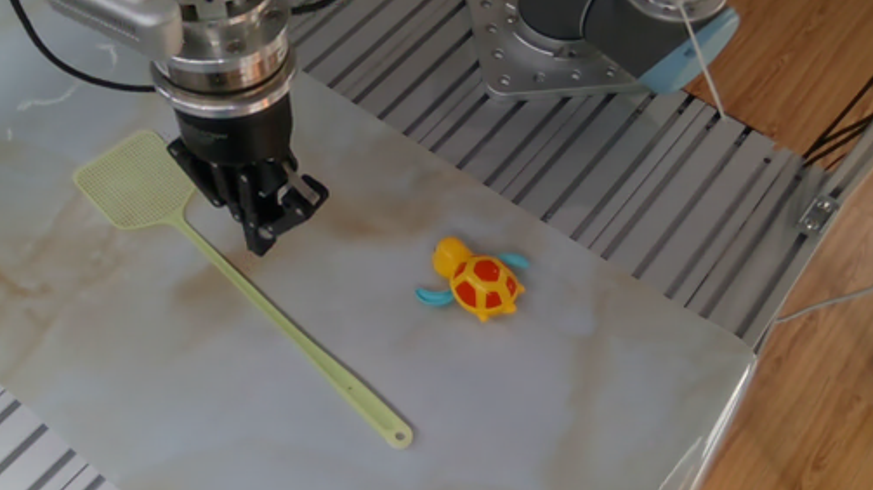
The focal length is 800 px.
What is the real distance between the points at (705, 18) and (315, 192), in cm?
51.3
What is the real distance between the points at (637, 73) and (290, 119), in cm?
52.9
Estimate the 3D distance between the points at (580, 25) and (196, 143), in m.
0.58
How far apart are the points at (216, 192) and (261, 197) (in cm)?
4.7
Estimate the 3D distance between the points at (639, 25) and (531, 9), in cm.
16.7
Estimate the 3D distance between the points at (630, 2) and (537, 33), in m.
0.17
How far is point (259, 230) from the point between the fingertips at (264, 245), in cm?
4.2
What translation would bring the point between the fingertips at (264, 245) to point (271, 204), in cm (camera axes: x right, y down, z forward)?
1.2, -2.9, -4.0
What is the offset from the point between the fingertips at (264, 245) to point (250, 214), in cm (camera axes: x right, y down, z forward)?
-0.2, -2.1, -5.0
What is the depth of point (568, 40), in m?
0.99
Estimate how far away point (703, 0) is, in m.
0.81
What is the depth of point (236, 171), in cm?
55.5
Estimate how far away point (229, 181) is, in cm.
56.5
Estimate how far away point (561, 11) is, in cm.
94.2
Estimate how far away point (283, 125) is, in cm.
51.4
